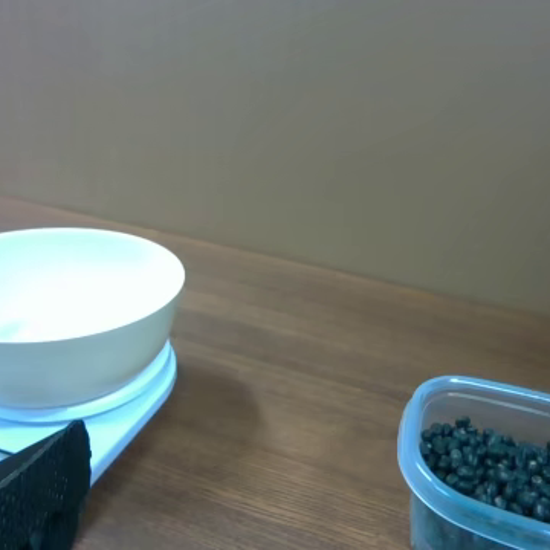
Lining my fingers up with the bowl at pixel (35,307) takes a sideways move of 23.3 cm left.
The bowl at pixel (35,307) lies ahead of the gripper tips, along the gripper axis, by 26.6 cm.
